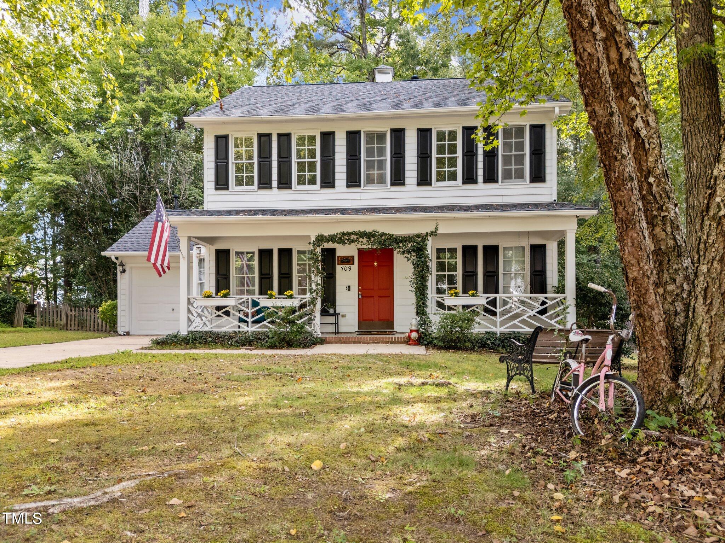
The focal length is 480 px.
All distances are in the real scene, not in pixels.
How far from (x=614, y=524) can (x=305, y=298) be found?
9701mm

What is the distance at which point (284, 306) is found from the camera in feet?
38.3

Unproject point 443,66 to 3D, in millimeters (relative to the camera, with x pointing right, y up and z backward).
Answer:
(3992, 10141, -23453)

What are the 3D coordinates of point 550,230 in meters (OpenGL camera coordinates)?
(4.61, 1.00, -11.63)

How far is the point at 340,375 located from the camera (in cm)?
743

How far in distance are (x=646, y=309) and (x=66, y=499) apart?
4655 millimetres

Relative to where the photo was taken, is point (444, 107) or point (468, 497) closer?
point (468, 497)

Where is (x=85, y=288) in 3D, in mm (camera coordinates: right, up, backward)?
(-11961, -758, -20547)

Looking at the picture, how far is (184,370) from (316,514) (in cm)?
579

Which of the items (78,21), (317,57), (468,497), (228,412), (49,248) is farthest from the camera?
(49,248)

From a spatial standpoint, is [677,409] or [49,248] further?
[49,248]

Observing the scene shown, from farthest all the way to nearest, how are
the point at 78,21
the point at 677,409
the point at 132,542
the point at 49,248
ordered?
the point at 49,248
the point at 78,21
the point at 677,409
the point at 132,542

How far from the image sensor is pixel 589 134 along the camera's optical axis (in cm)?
1387

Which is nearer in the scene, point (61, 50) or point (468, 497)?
point (468, 497)

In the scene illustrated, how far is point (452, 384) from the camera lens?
674 cm

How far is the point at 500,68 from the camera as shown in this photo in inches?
276

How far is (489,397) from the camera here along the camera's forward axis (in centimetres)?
591

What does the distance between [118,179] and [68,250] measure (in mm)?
3717

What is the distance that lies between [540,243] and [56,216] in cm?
1971

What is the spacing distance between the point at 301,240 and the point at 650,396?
10604mm

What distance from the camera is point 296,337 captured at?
11219 mm

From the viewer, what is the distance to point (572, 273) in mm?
11180

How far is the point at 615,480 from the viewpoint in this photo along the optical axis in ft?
10.9
